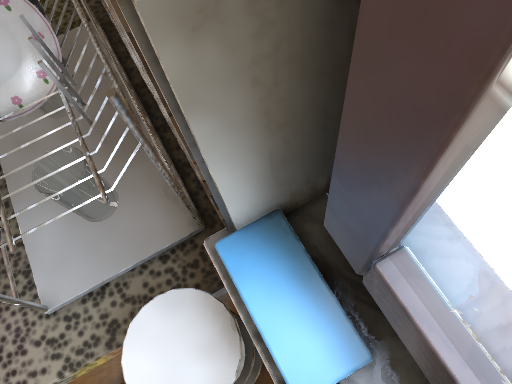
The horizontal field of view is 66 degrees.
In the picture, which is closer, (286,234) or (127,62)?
(286,234)

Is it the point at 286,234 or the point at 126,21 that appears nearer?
the point at 126,21

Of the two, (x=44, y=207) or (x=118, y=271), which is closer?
(x=118, y=271)

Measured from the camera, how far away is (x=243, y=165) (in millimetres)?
271

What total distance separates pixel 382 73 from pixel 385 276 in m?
0.167

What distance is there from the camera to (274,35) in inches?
7.29

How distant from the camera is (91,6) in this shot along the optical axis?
77.3 centimetres

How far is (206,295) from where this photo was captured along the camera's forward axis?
43.6 cm

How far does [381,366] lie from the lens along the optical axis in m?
0.331

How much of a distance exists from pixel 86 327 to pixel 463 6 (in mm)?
549

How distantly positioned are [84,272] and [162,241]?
113 mm

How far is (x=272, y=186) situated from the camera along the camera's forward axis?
324 millimetres

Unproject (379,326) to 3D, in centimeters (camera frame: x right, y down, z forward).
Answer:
(10.8, 11.7, 34.4)

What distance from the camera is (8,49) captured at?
42.8cm

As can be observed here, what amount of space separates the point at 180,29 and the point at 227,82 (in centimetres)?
4.3

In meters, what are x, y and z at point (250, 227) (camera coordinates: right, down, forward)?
(-0.005, 0.032, 0.361)

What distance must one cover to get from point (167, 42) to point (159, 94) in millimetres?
48

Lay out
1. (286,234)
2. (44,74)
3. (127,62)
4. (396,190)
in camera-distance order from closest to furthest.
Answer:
(396,190) < (286,234) < (44,74) < (127,62)

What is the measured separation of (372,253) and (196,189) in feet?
1.190

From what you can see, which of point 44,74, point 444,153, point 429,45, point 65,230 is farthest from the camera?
point 65,230

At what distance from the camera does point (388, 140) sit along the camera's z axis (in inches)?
6.56

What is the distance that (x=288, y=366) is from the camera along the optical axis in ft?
1.019

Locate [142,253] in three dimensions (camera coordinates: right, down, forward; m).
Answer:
(-0.155, 0.084, 0.540)
